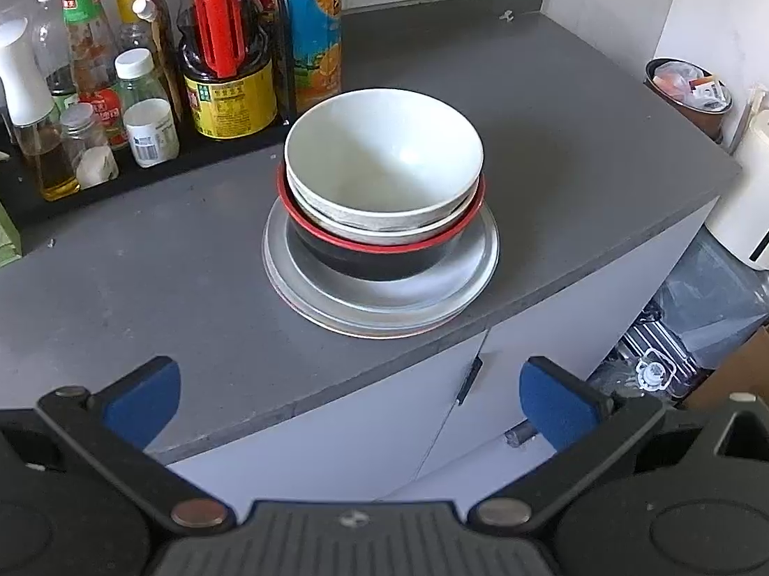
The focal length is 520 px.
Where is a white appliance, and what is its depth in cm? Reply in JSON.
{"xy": [762, 217], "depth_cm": 72.4}
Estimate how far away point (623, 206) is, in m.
0.556
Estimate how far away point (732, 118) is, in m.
1.009
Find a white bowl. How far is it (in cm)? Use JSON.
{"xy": [378, 160], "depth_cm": 45.6}
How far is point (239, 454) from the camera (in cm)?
42.5
